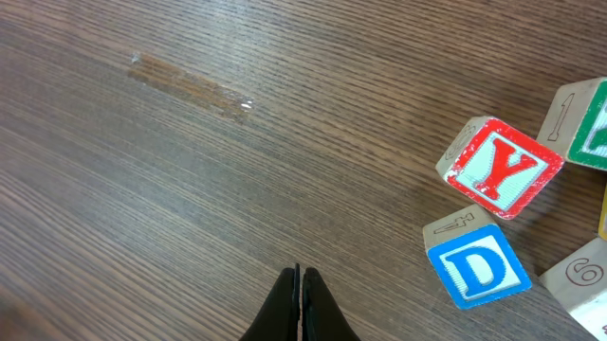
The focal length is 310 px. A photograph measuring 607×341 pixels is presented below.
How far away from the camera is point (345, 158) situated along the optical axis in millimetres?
164

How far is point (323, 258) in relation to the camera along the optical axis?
17.8cm

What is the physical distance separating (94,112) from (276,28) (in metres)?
0.146

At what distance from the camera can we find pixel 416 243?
0.523ft

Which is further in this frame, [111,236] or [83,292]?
[83,292]

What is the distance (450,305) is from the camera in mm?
159

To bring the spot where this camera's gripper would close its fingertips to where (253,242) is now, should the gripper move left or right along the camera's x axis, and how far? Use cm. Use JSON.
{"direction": "left", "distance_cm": 2.9}

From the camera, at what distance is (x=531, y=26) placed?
129mm

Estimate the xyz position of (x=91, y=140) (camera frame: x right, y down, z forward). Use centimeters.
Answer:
(-15.1, -2.1, 22.0)

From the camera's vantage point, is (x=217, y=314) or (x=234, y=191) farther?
(x=217, y=314)

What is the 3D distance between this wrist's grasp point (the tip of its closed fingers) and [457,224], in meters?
0.081

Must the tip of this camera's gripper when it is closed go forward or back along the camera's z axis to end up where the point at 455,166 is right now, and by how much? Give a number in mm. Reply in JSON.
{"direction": "forward", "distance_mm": 25}

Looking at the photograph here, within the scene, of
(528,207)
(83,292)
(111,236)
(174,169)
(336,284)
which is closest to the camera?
(528,207)

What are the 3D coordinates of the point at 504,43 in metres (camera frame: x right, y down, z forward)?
(0.089, -0.056, 0.134)

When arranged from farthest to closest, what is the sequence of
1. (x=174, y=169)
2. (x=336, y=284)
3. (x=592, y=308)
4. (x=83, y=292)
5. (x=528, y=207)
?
1. (x=83, y=292)
2. (x=174, y=169)
3. (x=336, y=284)
4. (x=528, y=207)
5. (x=592, y=308)

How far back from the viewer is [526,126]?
13.6 centimetres

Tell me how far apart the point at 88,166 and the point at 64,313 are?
0.464 ft

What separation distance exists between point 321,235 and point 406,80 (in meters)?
0.093

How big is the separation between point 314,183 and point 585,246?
12.6 centimetres

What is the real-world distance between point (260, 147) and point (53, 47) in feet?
0.569

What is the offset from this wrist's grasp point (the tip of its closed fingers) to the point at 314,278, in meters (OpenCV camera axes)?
(0.004, -0.006, -0.013)

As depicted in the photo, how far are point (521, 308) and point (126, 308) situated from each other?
263 mm

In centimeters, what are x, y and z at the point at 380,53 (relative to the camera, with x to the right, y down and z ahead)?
(3.9, -5.7, 15.0)

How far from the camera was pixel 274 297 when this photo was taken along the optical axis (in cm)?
7.2

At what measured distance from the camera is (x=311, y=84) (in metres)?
0.163

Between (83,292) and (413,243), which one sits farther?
(83,292)

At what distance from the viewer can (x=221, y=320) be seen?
21.0cm
